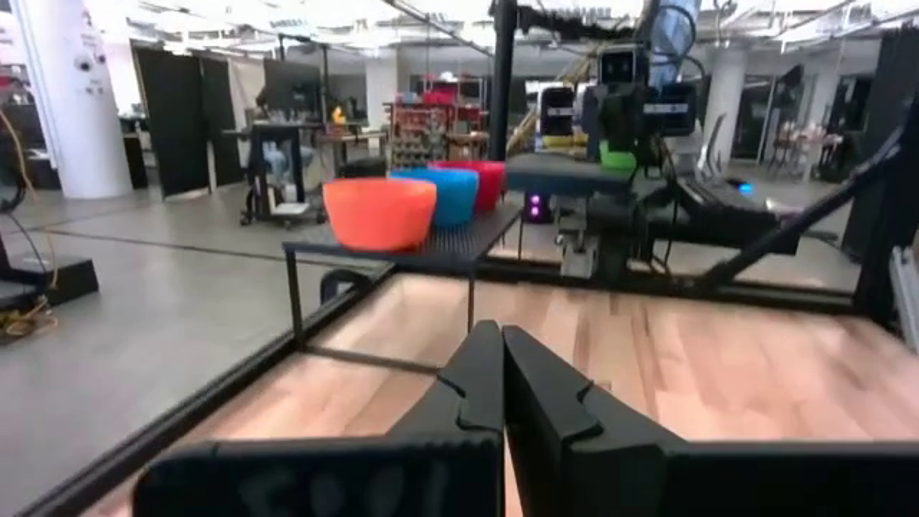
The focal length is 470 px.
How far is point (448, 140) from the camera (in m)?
4.28
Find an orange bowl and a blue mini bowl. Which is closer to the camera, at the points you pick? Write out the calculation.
Orange bowl: pixel (378, 207), depth ≈ 48.8 cm
Blue mini bowl: pixel (457, 181), depth ≈ 64.6 cm
Depths: 48.8 < 64.6
Closer to the camera: orange bowl
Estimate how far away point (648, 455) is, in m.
0.04
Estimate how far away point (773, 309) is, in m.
0.71
